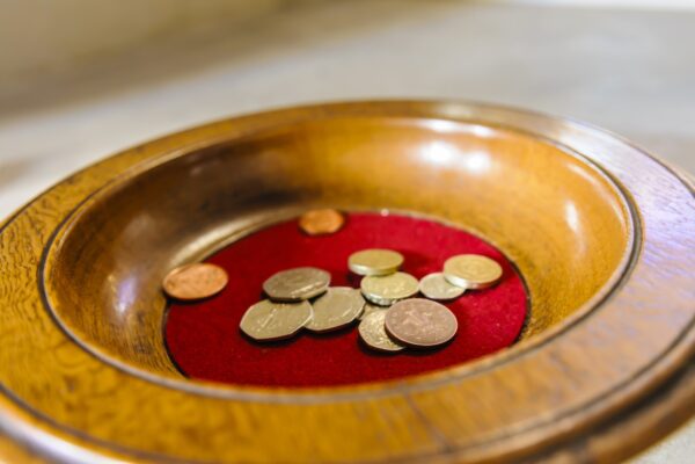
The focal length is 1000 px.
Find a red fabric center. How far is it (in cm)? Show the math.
Position in the image: (339, 349)
Endpoints: (166, 328), (520, 283)
Apparent span = sqrt((520 - 166)**2 + (328 - 283)**2) = 357 px
Actual span ~ 13.2 cm
Distance from the camera = focal length * actual span / apparent span = 1000 * 13.2 / 357 = 37.0 cm
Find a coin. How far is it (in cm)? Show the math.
Position in the image: (421, 323)
Endpoints: (385, 319), (458, 326)
Apparent span = sqrt((458 - 385)**2 + (326 - 319)**2) = 73 px
Actual span ~ 2.6 cm
Distance from the camera = focal length * actual span / apparent span = 1000 * 2.6 / 73 = 35.6 cm
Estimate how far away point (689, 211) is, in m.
0.34
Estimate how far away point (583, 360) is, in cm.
27.9
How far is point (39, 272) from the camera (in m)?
0.34
